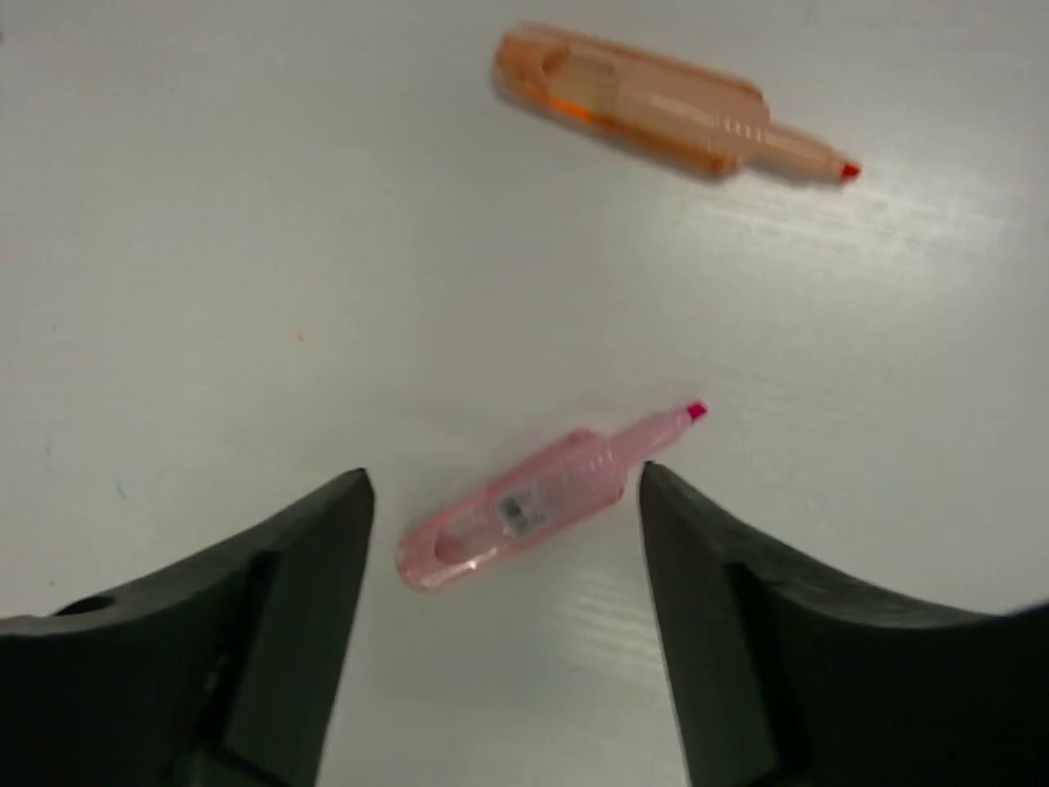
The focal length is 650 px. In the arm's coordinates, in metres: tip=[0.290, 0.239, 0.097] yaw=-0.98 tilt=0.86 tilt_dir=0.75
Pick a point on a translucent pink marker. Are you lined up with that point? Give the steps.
Translucent pink marker: pixel (574, 479)
Going straight down, the gripper lands at: (550, 448)
Gap right in the image ≈ 0.008 m
Gap up in the image ≈ -0.010 m
Image right, in the arm's axes = (cos(yaw), sin(yaw)) = (cos(-0.98), sin(-0.98)) = (0.557, -0.830)
Image up, in the arm's axes = (-sin(yaw), cos(yaw)) = (0.830, 0.557)
Move = gap right × image right + gap up × image up = 0.008 × (0.557, -0.830) + (-0.010) × (0.830, 0.557) = (-0.004, -0.012) m
Target = tip + move = (0.290, 0.239) + (-0.004, -0.012) = (0.286, 0.227) m
Length of the move = √((-0.004)² + (-0.012)²) = 0.013 m
Lined up (within 0.02 m)? 0.013 < 0.02, so yes
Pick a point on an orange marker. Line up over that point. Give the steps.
Orange marker: pixel (700, 115)
Going straight down, the gripper lands at: (550, 448)
Gap right in the image ≈ 0.047 m
Gap up in the image ≈ 0.103 m
Image right, in the arm's axes = (cos(yaw), sin(yaw)) = (cos(-0.98), sin(-0.98)) = (0.557, -0.830)
Image up, in the arm's axes = (-sin(yaw), cos(yaw)) = (0.830, 0.557)
Move = gap right × image right + gap up × image up = 0.047 × (0.557, -0.830) + 0.103 × (0.830, 0.557) = (0.112, 0.018) m
Target = tip + move = (0.290, 0.239) + (0.112, 0.018) = (0.402, 0.257) m
Length of the move = √(0.112² + 0.018²) = 0.113 m
Lined up already (within 0.02 m)? 0.113 ≥ 0.02, so no
